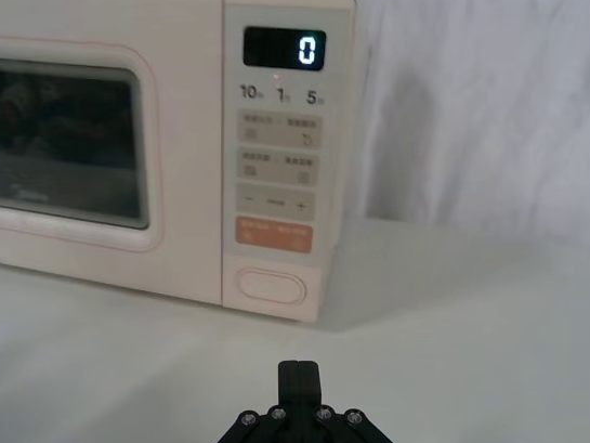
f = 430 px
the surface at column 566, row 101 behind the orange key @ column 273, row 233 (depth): 25.2 cm
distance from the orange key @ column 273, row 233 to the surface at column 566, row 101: 47.9 cm
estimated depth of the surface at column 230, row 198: 31.4 cm
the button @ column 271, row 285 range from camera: 33.9 cm
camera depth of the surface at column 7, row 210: 36.4 cm
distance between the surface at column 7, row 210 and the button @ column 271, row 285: 24.5 cm
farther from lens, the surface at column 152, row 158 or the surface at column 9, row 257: the surface at column 9, row 257
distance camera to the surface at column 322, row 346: 34.5 cm
